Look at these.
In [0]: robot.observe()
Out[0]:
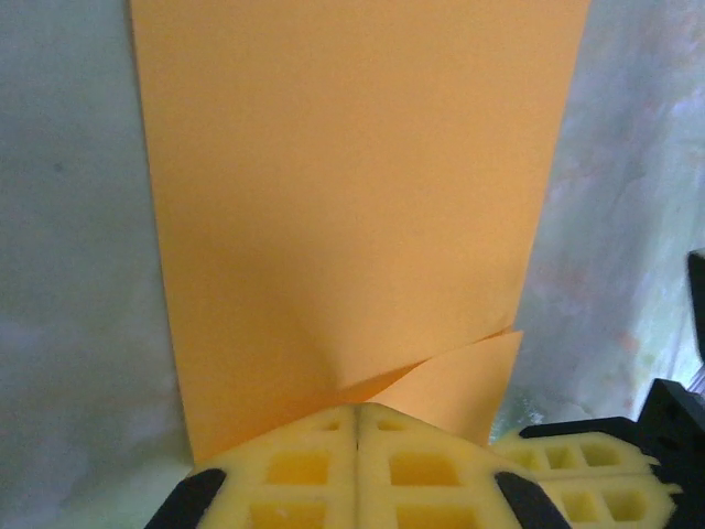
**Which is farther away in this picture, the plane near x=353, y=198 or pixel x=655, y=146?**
pixel x=655, y=146

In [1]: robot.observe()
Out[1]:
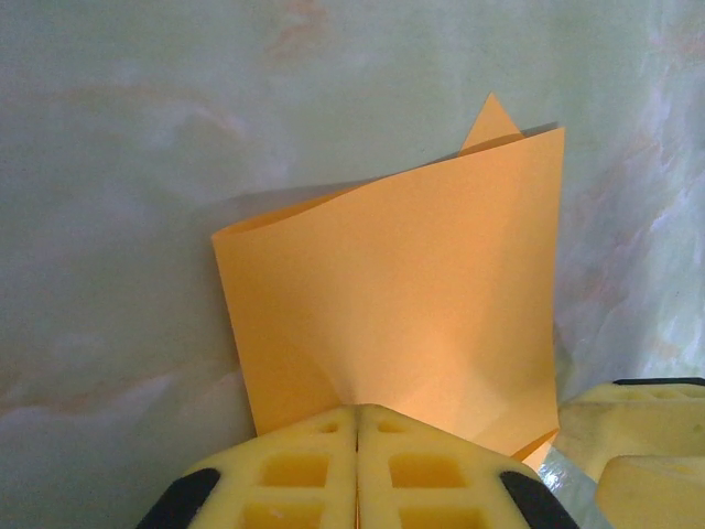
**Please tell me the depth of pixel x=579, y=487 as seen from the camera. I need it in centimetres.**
approximately 20.6 cm

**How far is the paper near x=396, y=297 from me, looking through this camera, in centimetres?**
approximately 9.1 cm

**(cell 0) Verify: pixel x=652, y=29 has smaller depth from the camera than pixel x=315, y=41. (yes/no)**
no

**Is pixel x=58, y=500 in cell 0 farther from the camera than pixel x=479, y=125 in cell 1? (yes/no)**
no

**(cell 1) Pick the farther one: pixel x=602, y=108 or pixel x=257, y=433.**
pixel x=602, y=108

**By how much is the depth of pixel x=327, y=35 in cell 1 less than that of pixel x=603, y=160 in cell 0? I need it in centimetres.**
8.2 cm

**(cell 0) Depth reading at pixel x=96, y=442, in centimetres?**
approximately 6.4 cm

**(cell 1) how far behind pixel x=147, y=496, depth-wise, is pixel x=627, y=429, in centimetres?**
approximately 7.6 cm

